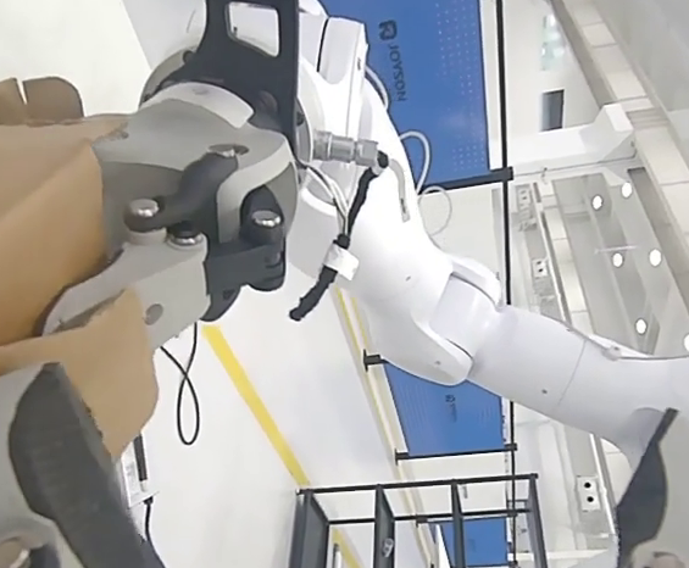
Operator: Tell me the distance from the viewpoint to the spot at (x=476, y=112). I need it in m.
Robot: 3.19 m
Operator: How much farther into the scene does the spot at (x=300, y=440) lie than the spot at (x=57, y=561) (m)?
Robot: 2.75 m
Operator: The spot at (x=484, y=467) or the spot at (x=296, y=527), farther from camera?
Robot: the spot at (x=484, y=467)
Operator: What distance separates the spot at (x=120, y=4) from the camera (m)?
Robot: 0.58 m
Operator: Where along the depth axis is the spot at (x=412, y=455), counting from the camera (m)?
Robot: 4.35 m
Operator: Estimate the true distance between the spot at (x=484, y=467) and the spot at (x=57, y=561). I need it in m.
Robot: 4.52 m
